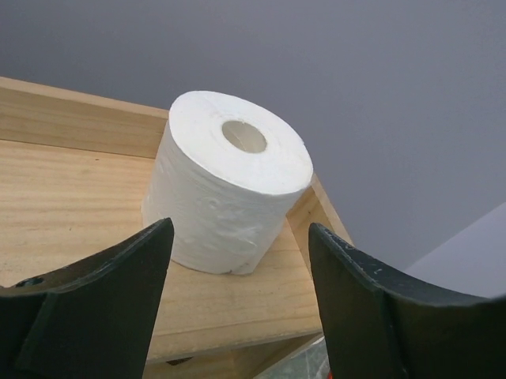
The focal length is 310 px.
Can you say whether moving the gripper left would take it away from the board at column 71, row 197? no
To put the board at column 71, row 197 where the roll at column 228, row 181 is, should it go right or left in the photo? right
